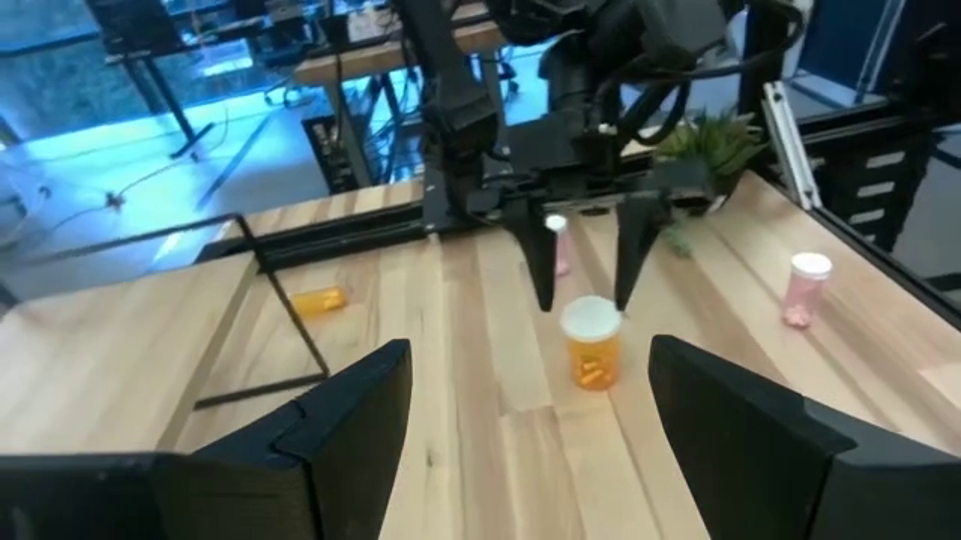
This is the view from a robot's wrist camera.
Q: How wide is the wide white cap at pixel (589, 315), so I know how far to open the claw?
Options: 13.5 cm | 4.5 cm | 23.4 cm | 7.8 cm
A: 4.5 cm
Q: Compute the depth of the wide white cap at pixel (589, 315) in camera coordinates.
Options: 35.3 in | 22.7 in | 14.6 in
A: 14.6 in
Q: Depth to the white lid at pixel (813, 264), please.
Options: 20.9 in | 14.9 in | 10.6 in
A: 14.9 in
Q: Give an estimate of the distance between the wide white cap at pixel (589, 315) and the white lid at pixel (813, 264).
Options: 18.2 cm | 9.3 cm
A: 18.2 cm
